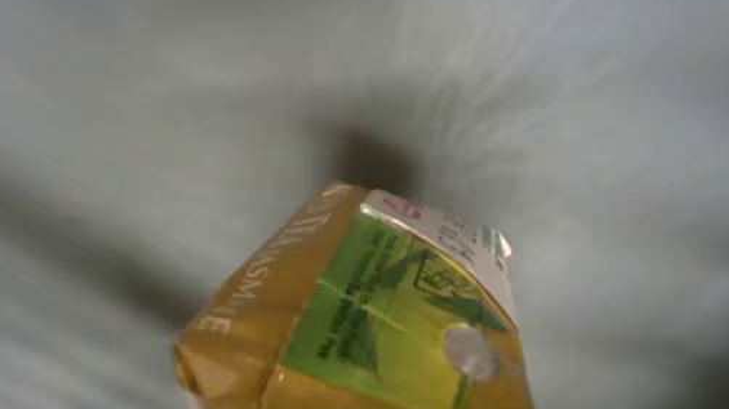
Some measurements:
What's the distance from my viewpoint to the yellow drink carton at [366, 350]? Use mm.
The camera is 62 millimetres from the yellow drink carton at [366, 350].
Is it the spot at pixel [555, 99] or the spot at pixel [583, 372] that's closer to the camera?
The spot at pixel [555, 99] is closest.
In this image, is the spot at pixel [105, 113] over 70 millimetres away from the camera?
yes
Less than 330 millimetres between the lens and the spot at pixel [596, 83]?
yes
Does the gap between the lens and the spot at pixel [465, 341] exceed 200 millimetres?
no
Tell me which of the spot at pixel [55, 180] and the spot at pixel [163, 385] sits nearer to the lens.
Pretty sure it's the spot at pixel [55, 180].
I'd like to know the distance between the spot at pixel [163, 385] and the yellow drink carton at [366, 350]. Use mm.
Approximately 155 millimetres.
